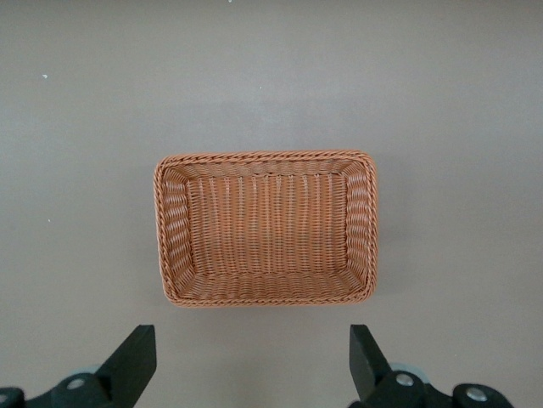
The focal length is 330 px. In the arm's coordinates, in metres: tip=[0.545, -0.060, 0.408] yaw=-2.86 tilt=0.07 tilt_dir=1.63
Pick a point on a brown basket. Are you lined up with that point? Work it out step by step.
Brown basket: at (265, 229)
Where the gripper would land: (271, 207)
Error right in the picture ≈ -0.012 m
Error up in the picture ≈ -0.038 m
Picture right, in the arm's axes = (cos(yaw), sin(yaw)) = (cos(-2.86), sin(-2.86)) = (-0.961, -0.278)
Picture up, in the arm's axes = (-sin(yaw), cos(yaw)) = (0.278, -0.961)
Move = error right × picture right + error up × picture up = -0.012 × (-0.961, -0.278) + (-0.038) × (0.278, -0.961) = (0.001, 0.040) m
New position = tip + move = (0.545, -0.060) + (0.001, 0.040) = (0.546, -0.020) m
Length of the move = √(0.001² + 0.040²) = 0.040 m
Lined up (within 0.02 m)? 0.040 ≥ 0.02, so no
